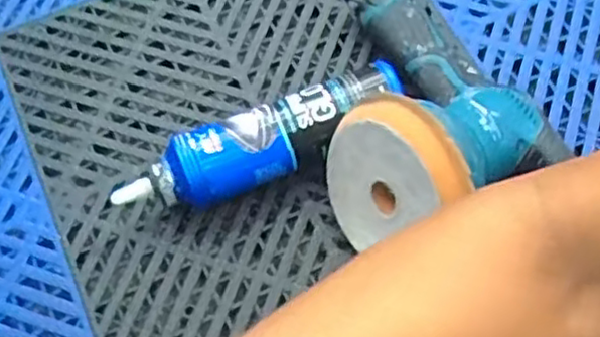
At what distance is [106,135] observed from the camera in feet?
2.157

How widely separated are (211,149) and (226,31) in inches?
7.02

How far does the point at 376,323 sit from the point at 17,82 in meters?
0.536

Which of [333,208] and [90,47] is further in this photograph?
[90,47]

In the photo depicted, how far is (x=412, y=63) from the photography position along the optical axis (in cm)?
62.0

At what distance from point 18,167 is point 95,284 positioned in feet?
0.439

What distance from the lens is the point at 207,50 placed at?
695mm

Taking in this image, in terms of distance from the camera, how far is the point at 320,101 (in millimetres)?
590

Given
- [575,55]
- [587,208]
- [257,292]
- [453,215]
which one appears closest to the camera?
[587,208]

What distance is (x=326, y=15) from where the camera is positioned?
0.711 m

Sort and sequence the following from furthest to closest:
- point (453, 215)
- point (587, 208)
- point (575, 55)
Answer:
point (575, 55) > point (453, 215) > point (587, 208)

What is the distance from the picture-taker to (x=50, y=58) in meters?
0.696

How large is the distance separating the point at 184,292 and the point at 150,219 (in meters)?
0.075

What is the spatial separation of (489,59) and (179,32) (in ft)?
0.978

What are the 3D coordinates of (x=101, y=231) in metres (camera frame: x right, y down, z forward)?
(-0.168, 0.054, 0.613)

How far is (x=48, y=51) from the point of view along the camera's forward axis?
0.700 metres

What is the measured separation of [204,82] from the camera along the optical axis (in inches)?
26.70

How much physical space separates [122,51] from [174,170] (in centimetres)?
18.2

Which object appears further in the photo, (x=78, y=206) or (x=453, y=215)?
(x=78, y=206)

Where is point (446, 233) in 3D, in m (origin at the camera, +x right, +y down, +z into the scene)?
(0.054, 0.024, 0.264)

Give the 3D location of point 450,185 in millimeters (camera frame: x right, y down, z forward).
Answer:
(99, 11, 472)

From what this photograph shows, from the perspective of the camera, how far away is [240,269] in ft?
1.946

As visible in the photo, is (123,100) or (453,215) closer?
(453,215)
